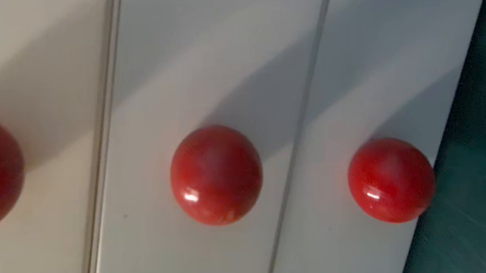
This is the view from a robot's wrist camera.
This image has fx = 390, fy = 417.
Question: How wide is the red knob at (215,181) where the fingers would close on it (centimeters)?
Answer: Approximately 3 centimeters.

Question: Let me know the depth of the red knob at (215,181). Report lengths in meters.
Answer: 0.12 meters or so.

